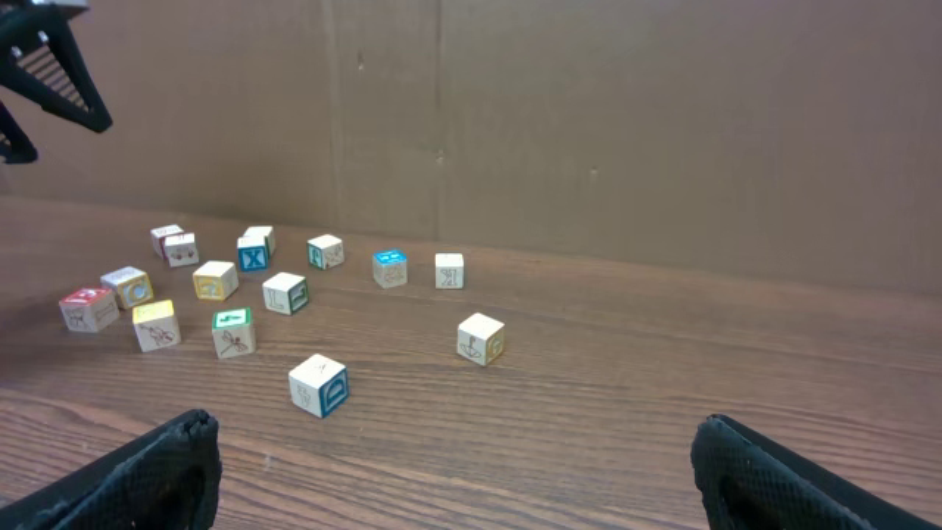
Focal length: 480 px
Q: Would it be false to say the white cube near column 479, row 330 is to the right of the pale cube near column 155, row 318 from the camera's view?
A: no
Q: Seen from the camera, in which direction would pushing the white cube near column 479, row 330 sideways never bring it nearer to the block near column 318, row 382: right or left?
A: right
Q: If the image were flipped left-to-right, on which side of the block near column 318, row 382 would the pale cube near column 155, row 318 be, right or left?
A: right
